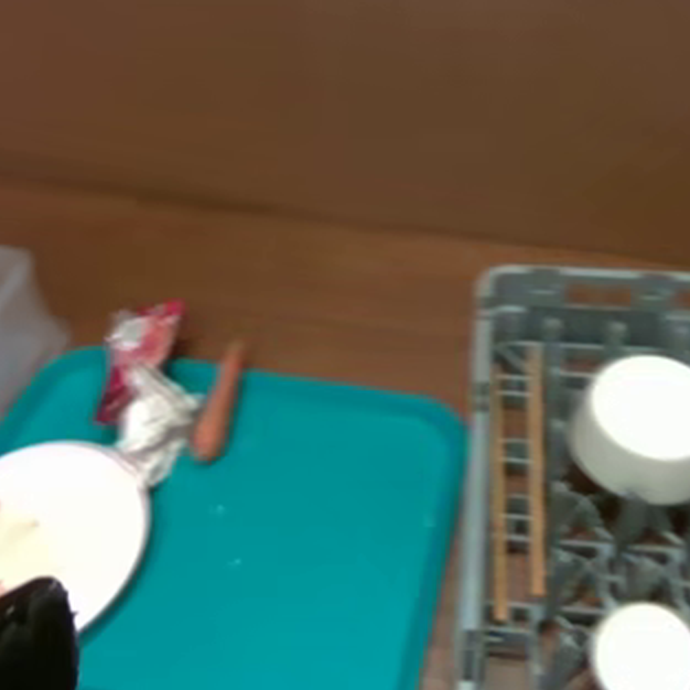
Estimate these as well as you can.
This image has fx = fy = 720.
If the plate at (62, 483) is the target, which direction of camera turn would worsen the aim, right or left?

right

Rotating the image by a half turn, which half holds the plate at (62, 483), right or left?

right

Hit the red wrapper at (142, 336) sideways toward the nearest side edge of the frame. Which way is that, left or right?

left

